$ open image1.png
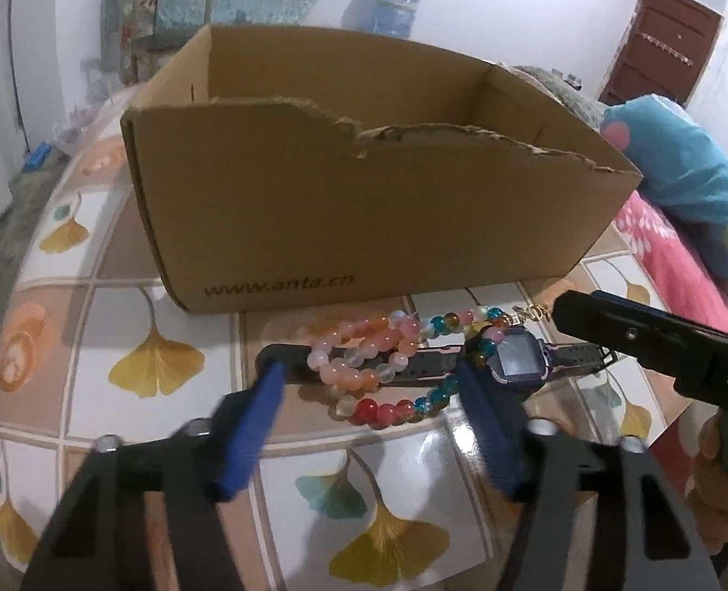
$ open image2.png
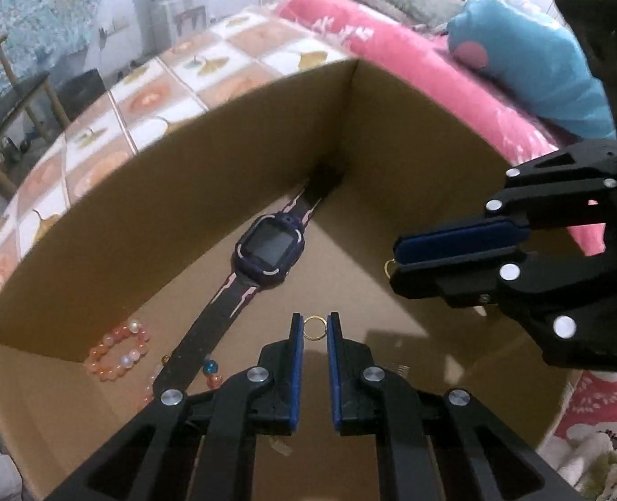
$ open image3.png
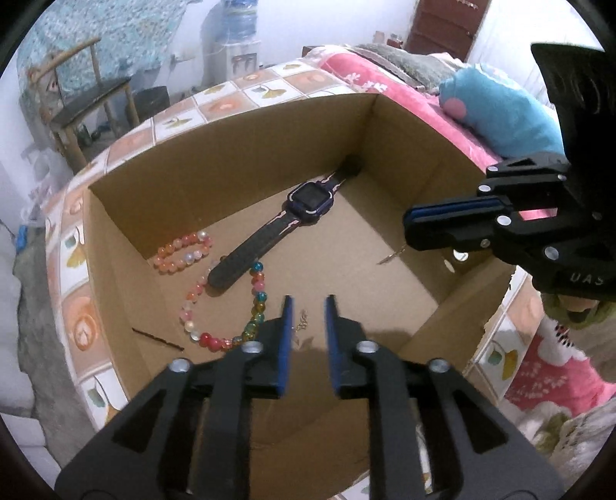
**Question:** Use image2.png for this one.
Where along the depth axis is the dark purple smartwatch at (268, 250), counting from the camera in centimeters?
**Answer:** About 19.5 cm.

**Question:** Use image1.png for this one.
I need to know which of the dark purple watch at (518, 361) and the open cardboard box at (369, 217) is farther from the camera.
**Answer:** The dark purple watch.

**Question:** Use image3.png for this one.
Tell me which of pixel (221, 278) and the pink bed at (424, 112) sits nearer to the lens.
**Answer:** Pixel (221, 278).

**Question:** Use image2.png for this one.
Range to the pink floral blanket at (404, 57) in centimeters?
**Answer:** About 32.7 cm.

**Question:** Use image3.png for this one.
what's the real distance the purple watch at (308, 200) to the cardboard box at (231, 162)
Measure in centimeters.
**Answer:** About 9.2 cm.

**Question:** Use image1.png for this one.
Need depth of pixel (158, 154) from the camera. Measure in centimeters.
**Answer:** About 8.7 cm.

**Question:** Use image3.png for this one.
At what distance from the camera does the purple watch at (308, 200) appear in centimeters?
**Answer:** About 24.9 cm.

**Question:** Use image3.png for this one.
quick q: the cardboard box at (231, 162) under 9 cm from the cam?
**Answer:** No.

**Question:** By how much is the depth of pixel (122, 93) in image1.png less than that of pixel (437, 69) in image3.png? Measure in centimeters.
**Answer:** 20.1 cm.

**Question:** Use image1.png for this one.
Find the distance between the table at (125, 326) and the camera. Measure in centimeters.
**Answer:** About 14.7 cm.

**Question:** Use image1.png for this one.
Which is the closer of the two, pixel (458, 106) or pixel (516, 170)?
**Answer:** Pixel (516, 170).

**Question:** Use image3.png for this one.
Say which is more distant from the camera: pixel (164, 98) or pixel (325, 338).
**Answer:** Pixel (164, 98).

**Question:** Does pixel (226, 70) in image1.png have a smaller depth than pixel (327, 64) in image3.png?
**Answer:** Yes.

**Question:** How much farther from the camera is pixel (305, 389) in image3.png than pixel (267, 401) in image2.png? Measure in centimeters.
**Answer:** 9.6 cm.

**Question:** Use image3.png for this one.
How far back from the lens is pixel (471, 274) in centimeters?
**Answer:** About 21.3 cm.

